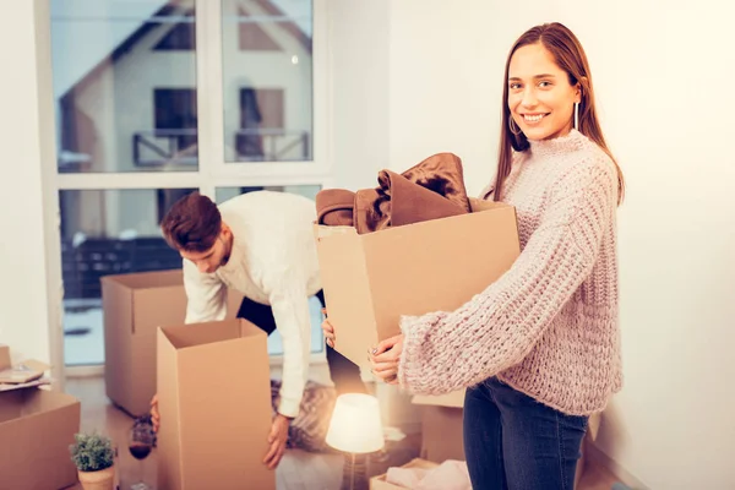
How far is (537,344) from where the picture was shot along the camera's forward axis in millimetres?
1249

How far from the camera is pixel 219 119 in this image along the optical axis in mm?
3832

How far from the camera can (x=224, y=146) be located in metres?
3.88

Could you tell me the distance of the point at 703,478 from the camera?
85.4 inches

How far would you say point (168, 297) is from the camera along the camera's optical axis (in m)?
3.25

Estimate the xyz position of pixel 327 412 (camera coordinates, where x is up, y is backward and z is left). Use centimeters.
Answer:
(-63, -290, 15)

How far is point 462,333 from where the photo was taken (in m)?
1.14

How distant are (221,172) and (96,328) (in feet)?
3.47

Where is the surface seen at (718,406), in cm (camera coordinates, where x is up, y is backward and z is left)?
(-44, -209, -96)

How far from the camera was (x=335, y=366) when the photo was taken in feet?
8.55

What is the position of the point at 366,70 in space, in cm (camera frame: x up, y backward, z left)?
(73, -322, 0)

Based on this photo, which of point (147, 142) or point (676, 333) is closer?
point (676, 333)

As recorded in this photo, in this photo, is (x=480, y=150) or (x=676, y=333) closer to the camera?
(x=676, y=333)

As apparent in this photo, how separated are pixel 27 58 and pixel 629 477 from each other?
8.32ft

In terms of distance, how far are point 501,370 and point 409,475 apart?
110 cm

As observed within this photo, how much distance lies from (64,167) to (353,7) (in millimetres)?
1608

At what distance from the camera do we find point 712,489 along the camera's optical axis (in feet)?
7.00

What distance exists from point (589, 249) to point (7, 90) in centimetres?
234

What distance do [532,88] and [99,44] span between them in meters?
3.02

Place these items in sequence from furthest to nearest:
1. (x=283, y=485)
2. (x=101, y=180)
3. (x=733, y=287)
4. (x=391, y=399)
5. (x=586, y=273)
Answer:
(x=101, y=180) → (x=391, y=399) → (x=283, y=485) → (x=733, y=287) → (x=586, y=273)

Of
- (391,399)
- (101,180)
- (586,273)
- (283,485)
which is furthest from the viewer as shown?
(101,180)

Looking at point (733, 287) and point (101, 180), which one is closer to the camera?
point (733, 287)

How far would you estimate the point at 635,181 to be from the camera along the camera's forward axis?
241cm
